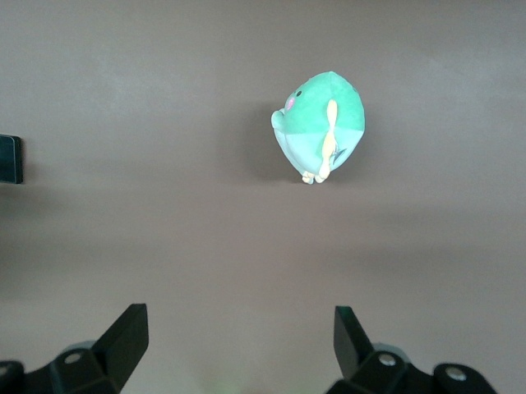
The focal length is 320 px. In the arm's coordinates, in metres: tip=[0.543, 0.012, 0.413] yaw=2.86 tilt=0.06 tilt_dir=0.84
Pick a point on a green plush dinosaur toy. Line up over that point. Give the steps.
Green plush dinosaur toy: at (323, 124)
Going straight down, the gripper lands at: (262, 192)
Error right in the picture ~ 0.079 m
Error up in the picture ~ 0.109 m
Picture right, in the arm's axes = (cos(yaw), sin(yaw)) = (cos(2.86), sin(2.86)) = (-0.961, 0.278)
Picture up, in the arm's axes = (-sin(yaw), cos(yaw)) = (-0.278, -0.961)
Move = error right * picture right + error up * picture up = 0.079 * (-0.961, 0.278) + 0.109 * (-0.278, -0.961) = (-0.106, -0.083) m
New position = tip + move = (0.543, 0.012) + (-0.106, -0.083) = (0.437, -0.071) m
Length of the move = sqrt((-0.106)**2 + (-0.083)**2) = 0.135 m
Lined up to begin with (within 0.02 m)? 0.135 >= 0.02, so no
